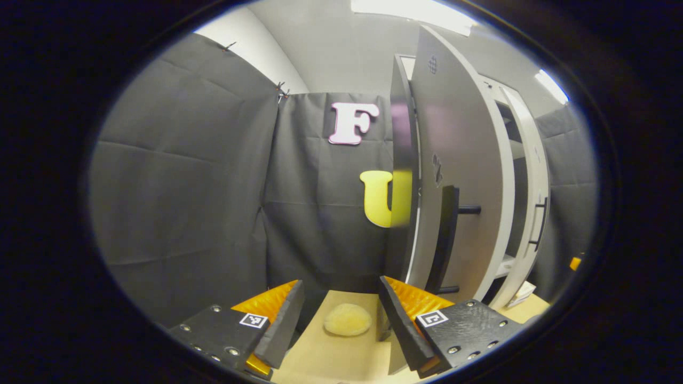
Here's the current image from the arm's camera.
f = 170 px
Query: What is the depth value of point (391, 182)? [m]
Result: 0.842
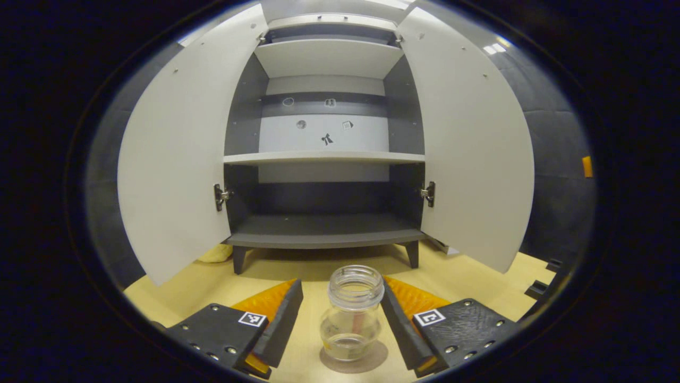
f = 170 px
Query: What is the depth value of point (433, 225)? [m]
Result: 0.343
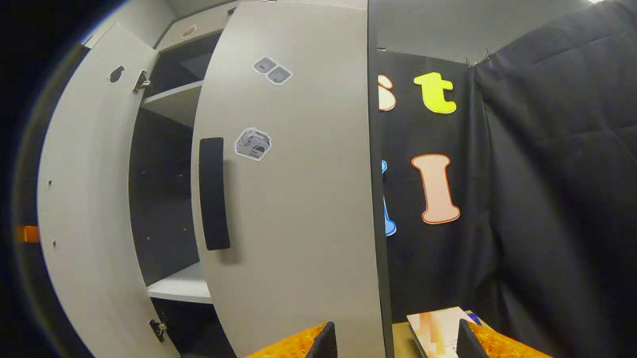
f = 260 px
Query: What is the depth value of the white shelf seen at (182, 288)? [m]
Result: 0.464
